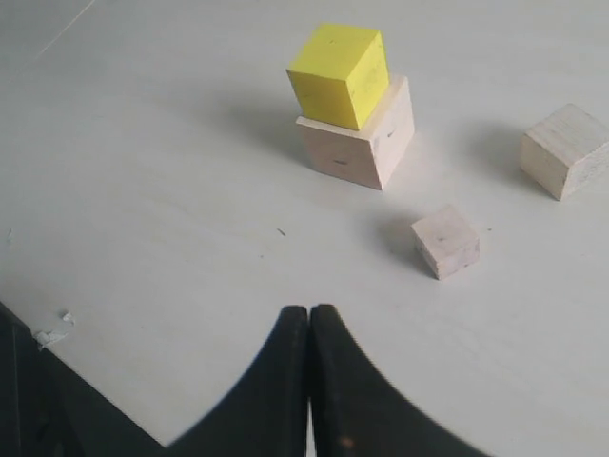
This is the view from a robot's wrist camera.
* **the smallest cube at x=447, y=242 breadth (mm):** 46
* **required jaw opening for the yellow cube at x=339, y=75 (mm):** 90
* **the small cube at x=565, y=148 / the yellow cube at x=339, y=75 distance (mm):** 191
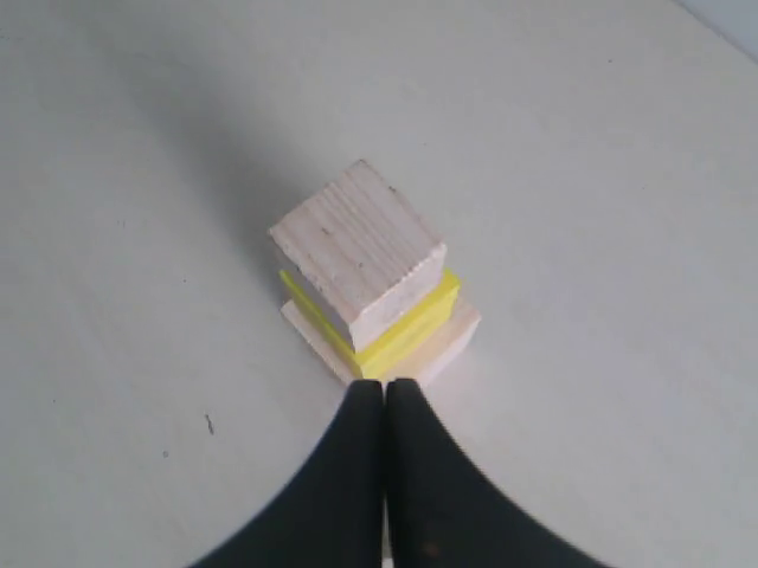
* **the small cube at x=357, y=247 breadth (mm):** 50
